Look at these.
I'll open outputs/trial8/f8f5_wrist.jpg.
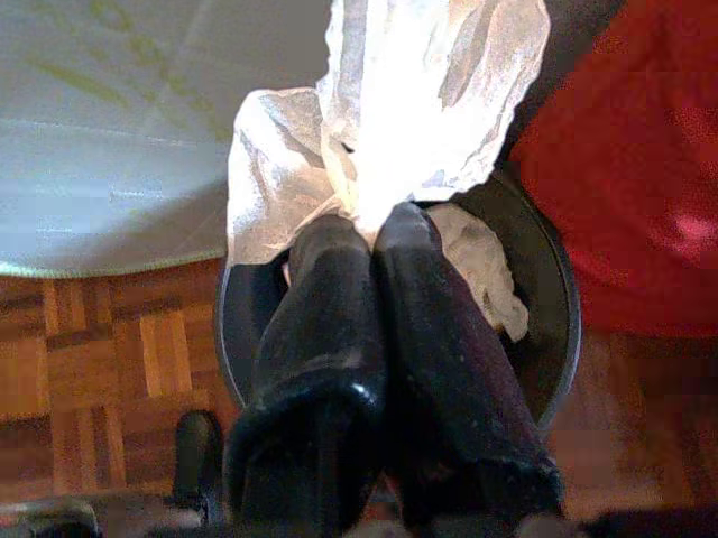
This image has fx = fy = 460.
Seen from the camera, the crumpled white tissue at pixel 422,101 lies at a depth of 9 cm.
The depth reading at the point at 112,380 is 72 cm.
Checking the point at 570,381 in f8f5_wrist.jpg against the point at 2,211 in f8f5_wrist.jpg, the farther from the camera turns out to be the point at 2,211 in f8f5_wrist.jpg.
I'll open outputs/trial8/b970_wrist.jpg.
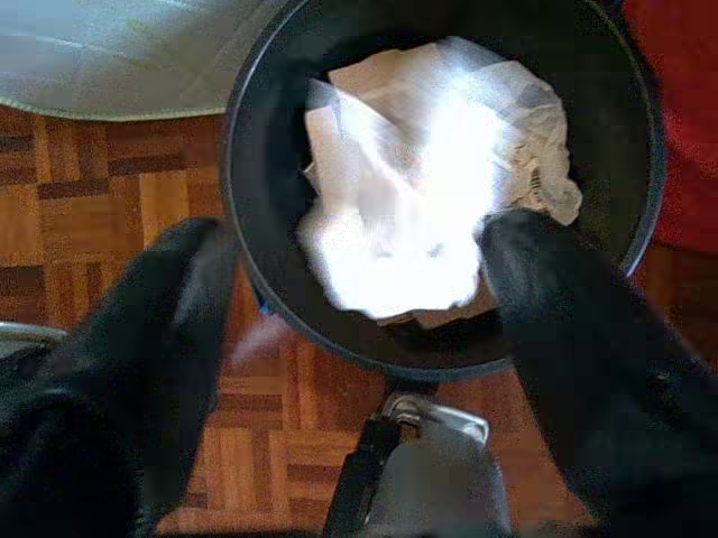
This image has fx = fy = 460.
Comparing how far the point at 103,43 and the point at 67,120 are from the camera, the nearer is the point at 103,43.
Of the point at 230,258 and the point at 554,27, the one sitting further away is the point at 554,27.
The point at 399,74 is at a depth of 41 cm.
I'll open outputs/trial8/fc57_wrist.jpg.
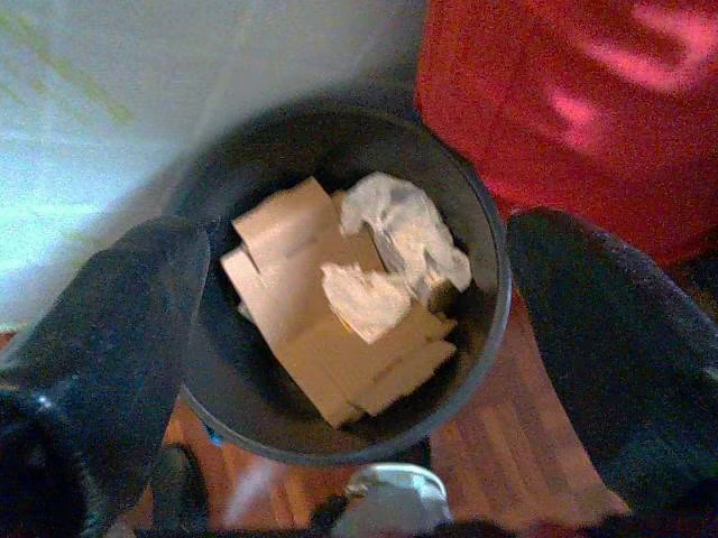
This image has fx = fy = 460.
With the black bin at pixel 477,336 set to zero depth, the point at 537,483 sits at 18 cm.
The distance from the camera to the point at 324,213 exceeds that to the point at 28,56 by 23 cm.
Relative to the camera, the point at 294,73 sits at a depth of 36 cm.
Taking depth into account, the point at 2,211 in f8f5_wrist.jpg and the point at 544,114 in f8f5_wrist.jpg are 47 cm apart.
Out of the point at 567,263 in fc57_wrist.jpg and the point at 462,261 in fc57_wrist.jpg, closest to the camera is the point at 567,263 in fc57_wrist.jpg.
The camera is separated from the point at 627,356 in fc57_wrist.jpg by 6 cm.
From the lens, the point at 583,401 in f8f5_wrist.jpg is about 64 cm away.
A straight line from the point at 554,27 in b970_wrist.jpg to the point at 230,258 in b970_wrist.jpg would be 34 cm long.
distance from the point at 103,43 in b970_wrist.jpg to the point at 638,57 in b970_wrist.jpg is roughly 44 cm
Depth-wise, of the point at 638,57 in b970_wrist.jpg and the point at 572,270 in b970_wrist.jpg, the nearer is the point at 572,270 in b970_wrist.jpg.
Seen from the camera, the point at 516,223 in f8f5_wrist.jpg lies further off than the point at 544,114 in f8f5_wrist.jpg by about 10 cm.
